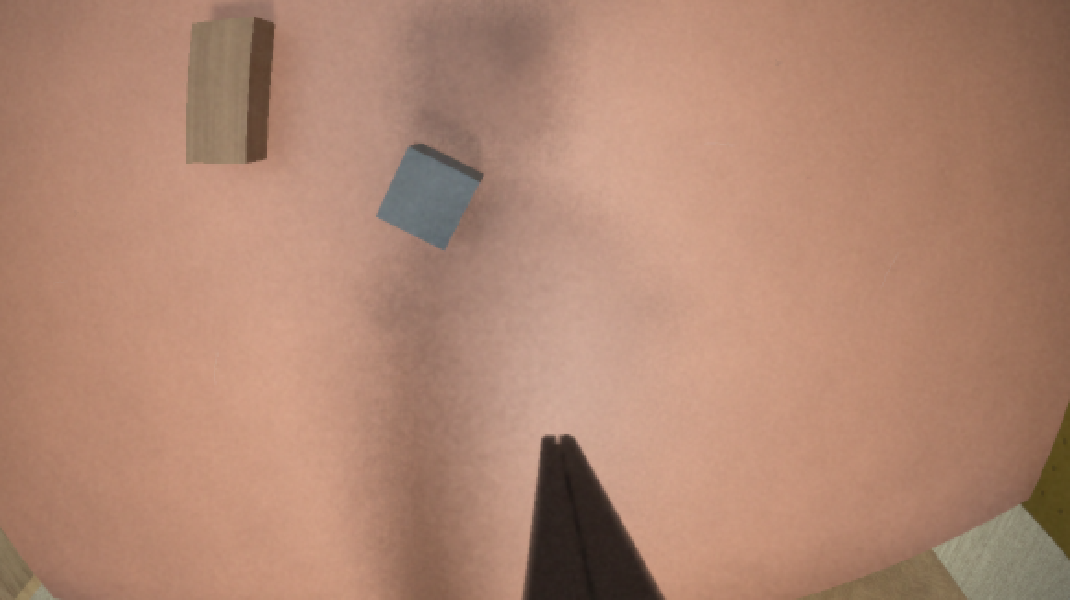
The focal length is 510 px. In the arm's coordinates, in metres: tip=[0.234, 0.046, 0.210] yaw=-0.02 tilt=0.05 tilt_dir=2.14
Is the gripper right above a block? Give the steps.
Block: pixel (430, 194)
Spot straight below the gripper: (532, 261)
Error right in the image ≈ -0.033 m
Error up in the image ≈ 0.030 m
Image right, in the arm's axes = (cos(yaw), sin(yaw)) = (cos(-0.02), sin(-0.02)) = (1.000, -0.020)
Image up, in the arm's axes = (-sin(yaw), cos(yaw)) = (0.020, 1.000)
Move = error right * image right + error up * image up = -0.033 * (1.000, -0.020) + 0.030 * (0.020, 1.000) = (-0.032, 0.031) m
Target = tip + move = (0.234, 0.046) + (-0.032, 0.031) = (0.202, 0.077) m
Length of the move = sqrt((-0.032)^2 + 0.031^2) = 0.045 m
Lined up (within 0.02 m)? 0.045 >= 0.02, so no
